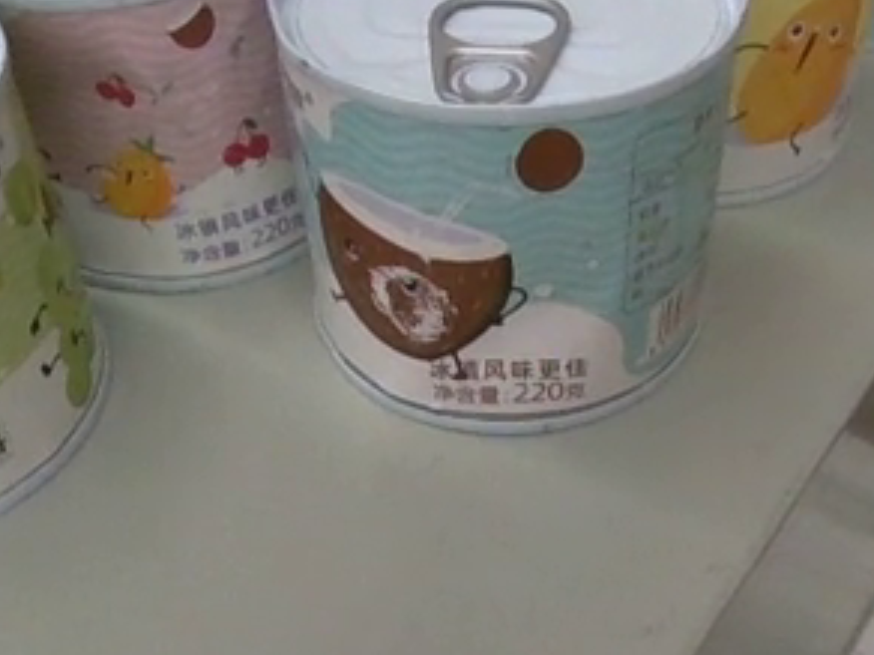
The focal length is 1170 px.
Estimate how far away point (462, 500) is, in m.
0.19
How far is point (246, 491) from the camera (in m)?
0.20
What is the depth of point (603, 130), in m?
0.16
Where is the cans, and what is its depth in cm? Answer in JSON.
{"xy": [504, 163], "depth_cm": 16.4}
